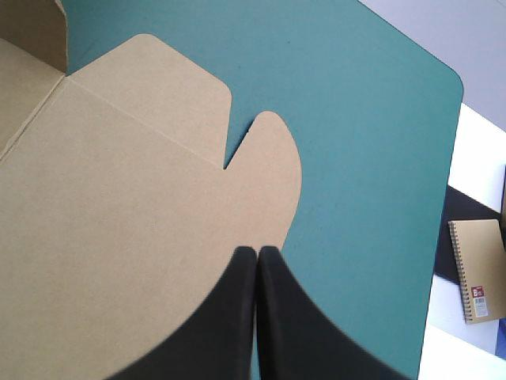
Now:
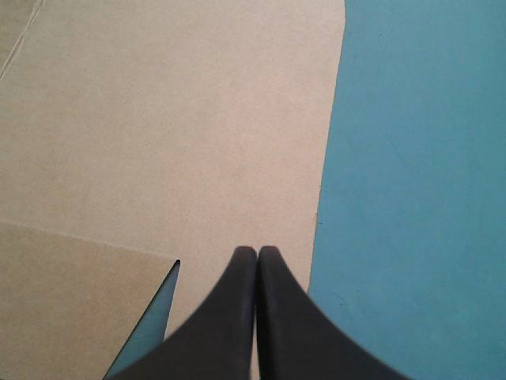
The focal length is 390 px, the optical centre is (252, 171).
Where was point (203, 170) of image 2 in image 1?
[133, 351]
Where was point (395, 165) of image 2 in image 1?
hidden
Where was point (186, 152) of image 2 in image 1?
[122, 330]
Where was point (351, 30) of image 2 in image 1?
[296, 220]
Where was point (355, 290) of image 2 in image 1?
out of view
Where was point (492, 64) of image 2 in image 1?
[396, 273]
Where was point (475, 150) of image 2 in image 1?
hidden
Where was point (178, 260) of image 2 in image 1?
out of view
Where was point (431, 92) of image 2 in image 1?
[343, 293]
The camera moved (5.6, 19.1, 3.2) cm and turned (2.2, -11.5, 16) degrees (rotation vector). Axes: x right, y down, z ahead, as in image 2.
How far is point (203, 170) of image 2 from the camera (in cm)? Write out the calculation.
In image 1: (133, 351)
Lens distortion: small
With the camera's turn undone = (133, 351) rotated by (-2.2, 11.5, -16) degrees = (267, 379)
Disparity in y = 379 - 170 = 209 px
Pixels from centre = 379 - 171 = 208 px
Depth = (focal length * move down - pixels from centre * move ahead) / disparity = (390 * 19.1 - 208 * 3.2) / 209 = (7449 - 665.6) / 209 = 6783.4 / 209 = 32.5 cm
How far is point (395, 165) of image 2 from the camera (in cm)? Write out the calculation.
In image 1: hidden, so can't triangulate
Depth by eye: about 35.5 cm
